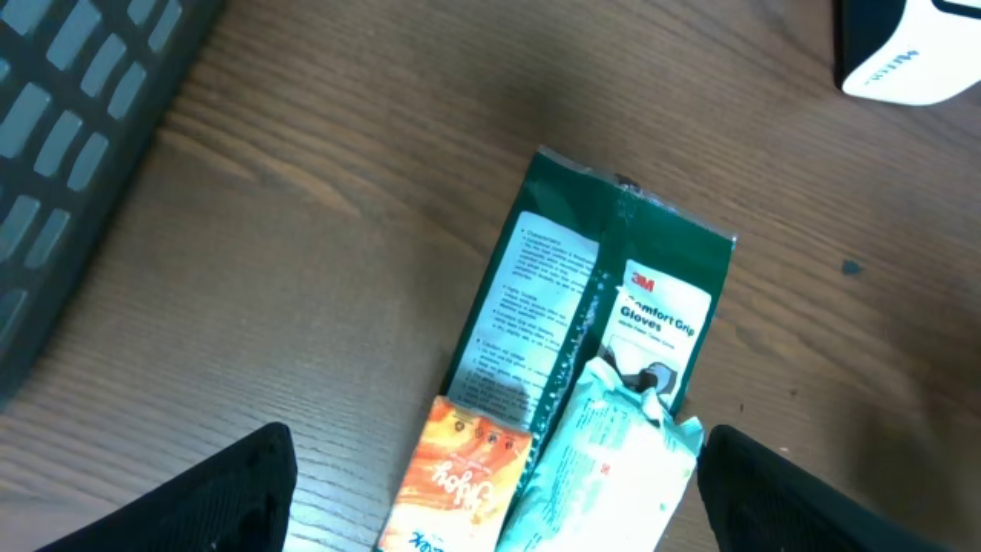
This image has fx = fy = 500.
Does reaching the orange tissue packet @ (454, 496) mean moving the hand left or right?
left

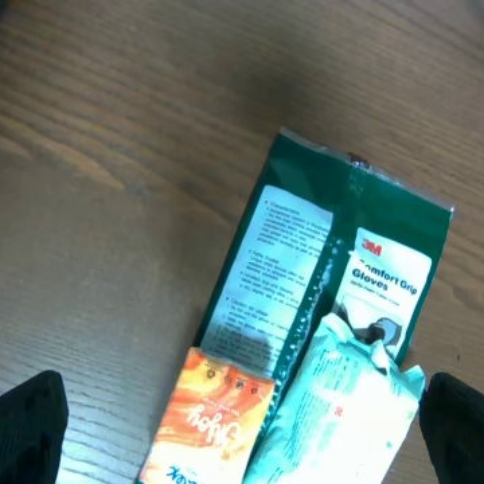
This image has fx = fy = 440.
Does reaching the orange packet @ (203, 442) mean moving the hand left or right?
left

